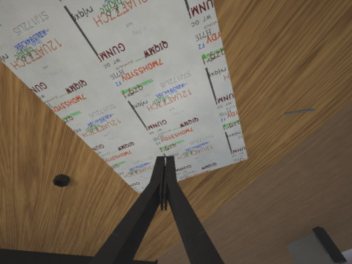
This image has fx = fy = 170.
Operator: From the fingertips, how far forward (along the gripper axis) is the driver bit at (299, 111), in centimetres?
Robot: about 11.3 centimetres
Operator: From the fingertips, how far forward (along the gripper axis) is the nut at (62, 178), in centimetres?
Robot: about 9.9 centimetres
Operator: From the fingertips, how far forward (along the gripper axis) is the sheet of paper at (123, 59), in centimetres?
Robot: about 9.7 centimetres
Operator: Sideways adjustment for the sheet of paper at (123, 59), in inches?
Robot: 1.8 inches to the left
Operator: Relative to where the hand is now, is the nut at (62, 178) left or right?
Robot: left
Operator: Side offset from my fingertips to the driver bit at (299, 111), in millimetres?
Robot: 176 millimetres to the right
